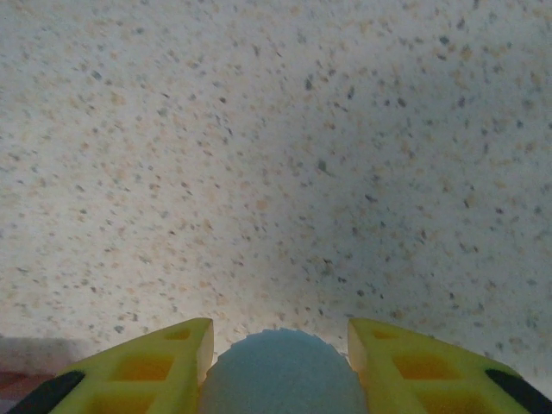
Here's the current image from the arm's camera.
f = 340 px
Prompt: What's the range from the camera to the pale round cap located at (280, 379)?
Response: 7.6 centimeters

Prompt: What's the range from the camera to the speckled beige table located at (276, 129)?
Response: 12.9 centimeters

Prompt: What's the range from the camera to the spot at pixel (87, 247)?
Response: 15.1 centimeters

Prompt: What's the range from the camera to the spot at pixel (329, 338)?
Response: 12.2 centimeters

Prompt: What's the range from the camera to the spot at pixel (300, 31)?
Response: 12.7 centimeters

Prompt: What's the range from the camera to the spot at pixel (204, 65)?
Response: 13.8 centimeters

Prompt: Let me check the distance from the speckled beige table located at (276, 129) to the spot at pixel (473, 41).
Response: 7.3 centimeters

